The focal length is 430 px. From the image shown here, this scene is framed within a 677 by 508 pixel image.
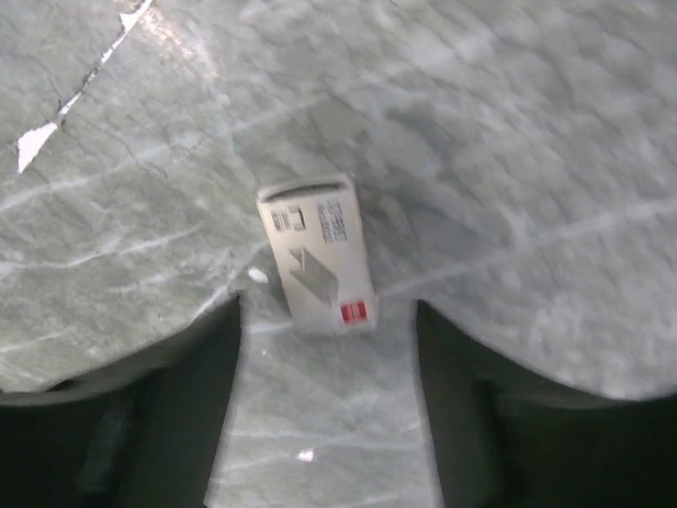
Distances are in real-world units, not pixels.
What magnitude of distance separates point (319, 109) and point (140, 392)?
0.10 metres

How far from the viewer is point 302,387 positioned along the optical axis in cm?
19.5

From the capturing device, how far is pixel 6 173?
5.90 inches

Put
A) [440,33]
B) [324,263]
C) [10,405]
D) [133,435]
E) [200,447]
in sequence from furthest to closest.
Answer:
[324,263] > [440,33] > [200,447] > [133,435] > [10,405]

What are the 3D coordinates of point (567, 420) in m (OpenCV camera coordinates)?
(0.026, 0.019, 0.048)

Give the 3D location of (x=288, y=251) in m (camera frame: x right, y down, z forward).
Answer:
(-0.017, -0.001, 0.145)

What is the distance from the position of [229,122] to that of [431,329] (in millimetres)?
91

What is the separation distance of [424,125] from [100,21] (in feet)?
0.34

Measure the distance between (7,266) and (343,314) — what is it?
132 millimetres

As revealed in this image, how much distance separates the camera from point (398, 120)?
14.0cm

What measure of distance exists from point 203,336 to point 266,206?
0.156 feet

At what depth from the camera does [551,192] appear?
151 mm

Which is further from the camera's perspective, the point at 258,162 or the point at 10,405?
the point at 258,162

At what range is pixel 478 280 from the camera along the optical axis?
168 mm

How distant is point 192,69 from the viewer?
13.3 cm

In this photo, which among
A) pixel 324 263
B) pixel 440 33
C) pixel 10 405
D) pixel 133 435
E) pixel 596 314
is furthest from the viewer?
pixel 596 314

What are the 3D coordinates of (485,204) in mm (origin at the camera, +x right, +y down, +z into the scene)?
(52, -18, 153)

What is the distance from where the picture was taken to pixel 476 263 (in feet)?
0.54

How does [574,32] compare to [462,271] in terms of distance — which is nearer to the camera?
[574,32]

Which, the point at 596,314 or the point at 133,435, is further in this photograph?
the point at 596,314

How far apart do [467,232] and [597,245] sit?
5.0 cm

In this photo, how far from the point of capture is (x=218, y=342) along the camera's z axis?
0.400 ft

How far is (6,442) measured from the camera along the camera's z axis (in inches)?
1.98
